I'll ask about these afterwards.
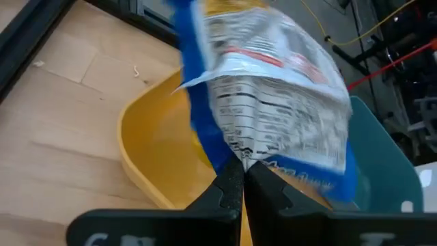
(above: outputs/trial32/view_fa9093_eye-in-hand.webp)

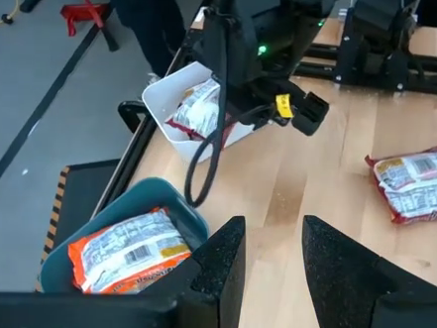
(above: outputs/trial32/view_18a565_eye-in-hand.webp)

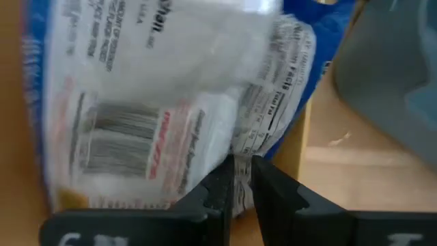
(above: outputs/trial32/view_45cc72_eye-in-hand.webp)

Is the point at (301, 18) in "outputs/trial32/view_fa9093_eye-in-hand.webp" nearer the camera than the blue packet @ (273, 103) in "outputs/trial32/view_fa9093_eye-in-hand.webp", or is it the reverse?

the blue packet @ (273, 103) in "outputs/trial32/view_fa9093_eye-in-hand.webp"

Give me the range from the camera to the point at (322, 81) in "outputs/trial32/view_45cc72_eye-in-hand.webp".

roughly 7.4 in

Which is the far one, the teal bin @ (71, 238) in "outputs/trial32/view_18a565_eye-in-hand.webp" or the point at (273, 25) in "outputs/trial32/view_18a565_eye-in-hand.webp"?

the teal bin @ (71, 238) in "outputs/trial32/view_18a565_eye-in-hand.webp"

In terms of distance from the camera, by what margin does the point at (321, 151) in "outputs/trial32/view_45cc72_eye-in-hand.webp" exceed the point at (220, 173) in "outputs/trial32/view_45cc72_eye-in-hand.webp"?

roughly 3.9 in

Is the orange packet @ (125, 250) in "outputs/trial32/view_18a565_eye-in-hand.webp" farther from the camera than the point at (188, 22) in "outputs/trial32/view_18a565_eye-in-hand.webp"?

no

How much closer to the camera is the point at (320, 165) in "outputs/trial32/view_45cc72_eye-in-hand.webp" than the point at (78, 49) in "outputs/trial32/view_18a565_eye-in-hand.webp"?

75.5 in

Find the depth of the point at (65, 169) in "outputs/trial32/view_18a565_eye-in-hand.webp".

roughly 64.6 in

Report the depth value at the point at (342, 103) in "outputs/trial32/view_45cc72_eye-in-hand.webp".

roughly 7.5 in

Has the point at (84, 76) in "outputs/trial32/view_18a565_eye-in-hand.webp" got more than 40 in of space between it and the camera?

yes

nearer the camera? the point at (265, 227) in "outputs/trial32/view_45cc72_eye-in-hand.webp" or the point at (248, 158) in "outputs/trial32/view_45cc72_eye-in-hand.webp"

the point at (265, 227) in "outputs/trial32/view_45cc72_eye-in-hand.webp"

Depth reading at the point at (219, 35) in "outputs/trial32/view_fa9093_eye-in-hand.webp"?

roughly 4.4 in

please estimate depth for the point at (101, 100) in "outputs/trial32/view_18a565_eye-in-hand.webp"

roughly 73.1 in

